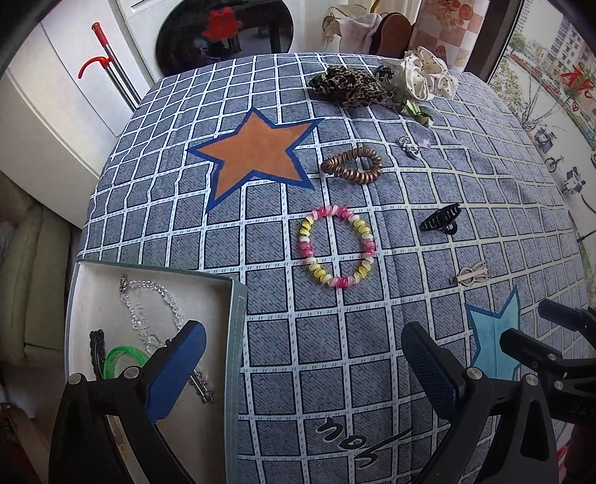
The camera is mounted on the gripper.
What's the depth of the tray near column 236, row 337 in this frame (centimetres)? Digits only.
15.6

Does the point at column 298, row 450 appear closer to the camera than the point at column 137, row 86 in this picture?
Yes.

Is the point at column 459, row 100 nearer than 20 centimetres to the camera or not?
No.

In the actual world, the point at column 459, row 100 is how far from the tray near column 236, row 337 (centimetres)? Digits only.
47.5

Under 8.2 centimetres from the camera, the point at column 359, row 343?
No.

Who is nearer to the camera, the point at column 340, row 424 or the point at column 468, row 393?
point at column 468, row 393

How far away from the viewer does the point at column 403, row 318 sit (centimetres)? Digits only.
17.3

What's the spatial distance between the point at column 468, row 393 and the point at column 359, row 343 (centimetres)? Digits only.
12.3

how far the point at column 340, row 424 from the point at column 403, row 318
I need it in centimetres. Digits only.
10.3

